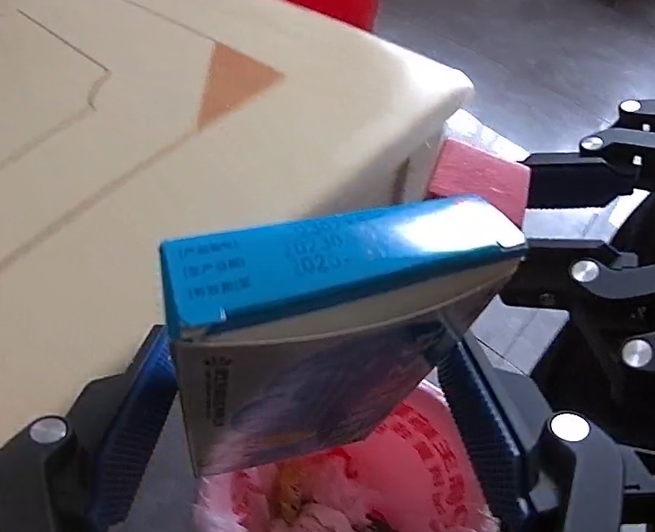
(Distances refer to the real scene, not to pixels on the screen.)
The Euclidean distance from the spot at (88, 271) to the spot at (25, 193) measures 99 mm.
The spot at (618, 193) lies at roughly 138 mm from the camera.
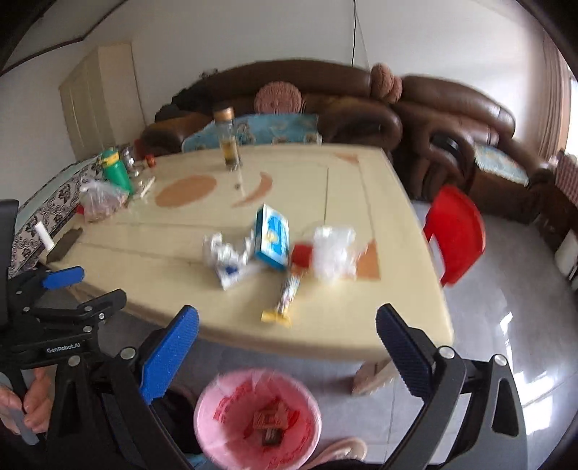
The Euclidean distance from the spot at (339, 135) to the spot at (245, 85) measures 1017 mm.
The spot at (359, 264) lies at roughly 361 mm from the camera.
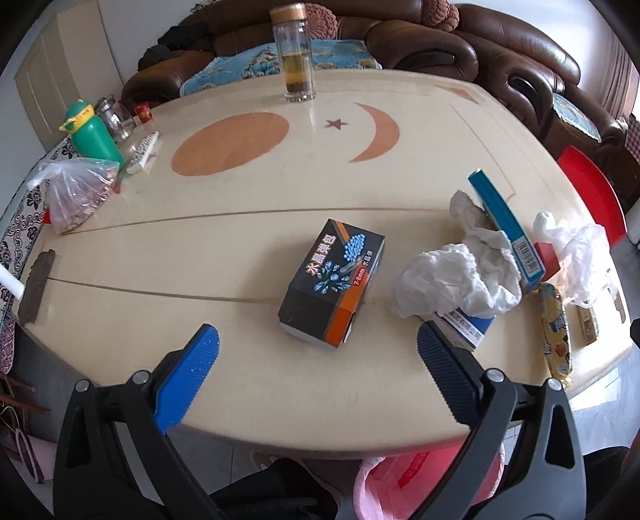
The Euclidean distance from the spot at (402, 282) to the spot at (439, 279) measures 29 mm.
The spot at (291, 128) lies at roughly 346 mm from the camera.
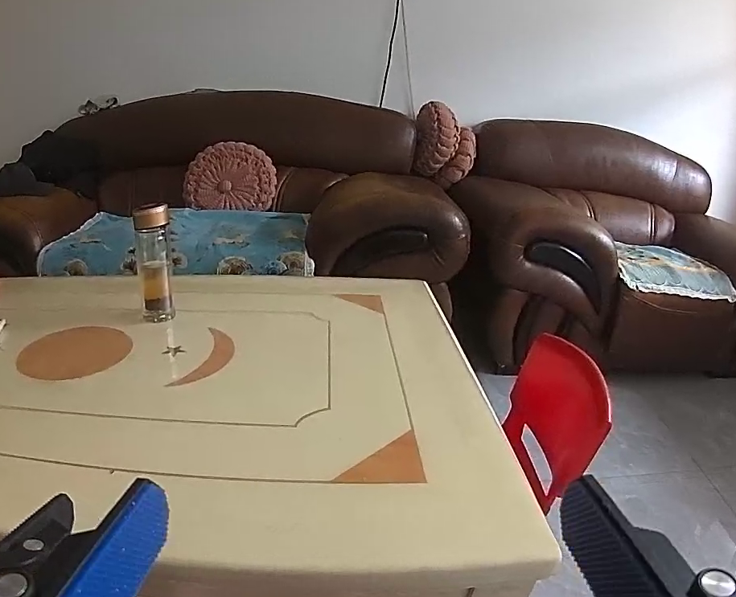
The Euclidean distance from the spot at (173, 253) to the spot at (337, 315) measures 790 mm.
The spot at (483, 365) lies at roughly 1684 mm from the camera.
